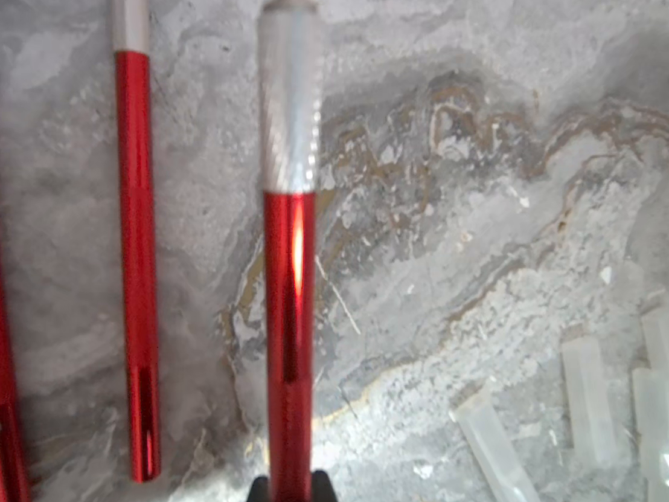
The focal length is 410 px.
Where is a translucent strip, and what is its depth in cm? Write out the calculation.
Location: (593, 429)
Edge pixels: (575, 339), (600, 466)
Apparent size = √((600 − 575)² + (466 − 339)²) = 129 px
Real size ≈ 5.0 cm
Distance from the camera = focal length × real size / apparent size = 410 × 5.0 / 129 = 15.9 cm
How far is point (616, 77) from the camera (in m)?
0.14
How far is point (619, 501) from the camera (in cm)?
15.9
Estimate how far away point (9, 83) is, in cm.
9.0
